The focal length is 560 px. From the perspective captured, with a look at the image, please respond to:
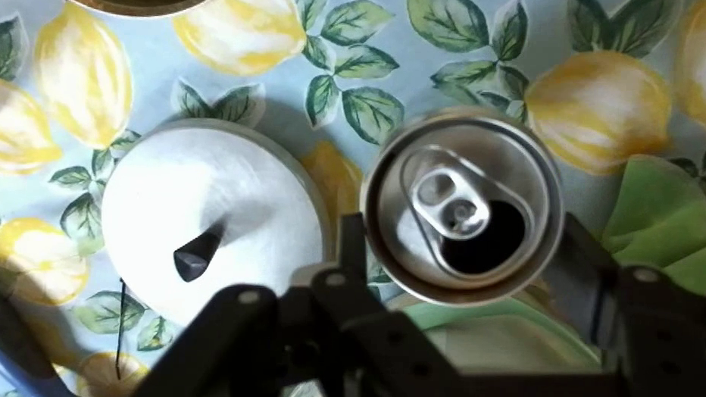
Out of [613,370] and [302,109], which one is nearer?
[613,370]

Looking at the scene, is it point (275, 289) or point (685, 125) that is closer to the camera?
point (685, 125)

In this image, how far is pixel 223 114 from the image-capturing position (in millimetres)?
353

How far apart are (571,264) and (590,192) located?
0.676 ft

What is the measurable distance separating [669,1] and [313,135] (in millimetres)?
211

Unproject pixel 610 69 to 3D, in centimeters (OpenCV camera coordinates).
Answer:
(14.4, -7.2, 30.6)

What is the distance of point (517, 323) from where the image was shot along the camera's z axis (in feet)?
0.903

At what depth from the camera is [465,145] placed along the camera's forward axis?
0.156 m

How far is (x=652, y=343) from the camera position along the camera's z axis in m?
0.094

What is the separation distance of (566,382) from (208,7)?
304 millimetres

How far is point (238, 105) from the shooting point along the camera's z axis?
1.146ft

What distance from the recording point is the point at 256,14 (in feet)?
1.074

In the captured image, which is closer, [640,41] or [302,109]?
[640,41]

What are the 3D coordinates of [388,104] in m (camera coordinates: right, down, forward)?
(0.022, -0.057, 0.334)

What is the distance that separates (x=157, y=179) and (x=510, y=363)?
0.768 feet

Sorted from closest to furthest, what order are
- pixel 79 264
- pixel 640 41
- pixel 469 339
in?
1. pixel 469 339
2. pixel 640 41
3. pixel 79 264

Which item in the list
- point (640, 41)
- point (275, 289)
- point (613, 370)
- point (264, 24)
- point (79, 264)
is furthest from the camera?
point (79, 264)

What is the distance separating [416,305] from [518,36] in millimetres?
160

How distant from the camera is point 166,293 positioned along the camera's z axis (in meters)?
0.385

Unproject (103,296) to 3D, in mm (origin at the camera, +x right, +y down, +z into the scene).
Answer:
(-187, 73, 421)

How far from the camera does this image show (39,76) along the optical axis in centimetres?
36.6

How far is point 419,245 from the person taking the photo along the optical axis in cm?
16.1

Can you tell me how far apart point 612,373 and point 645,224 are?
0.250 meters
